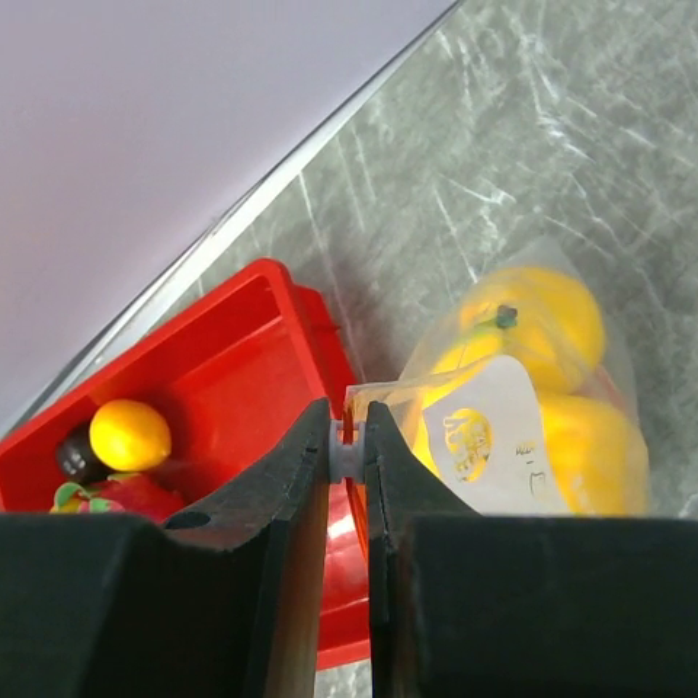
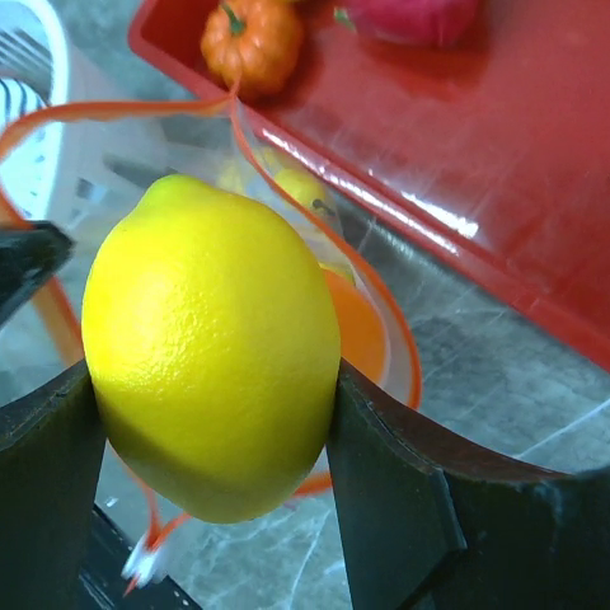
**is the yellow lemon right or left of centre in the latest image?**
left

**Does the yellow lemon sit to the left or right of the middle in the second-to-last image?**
left

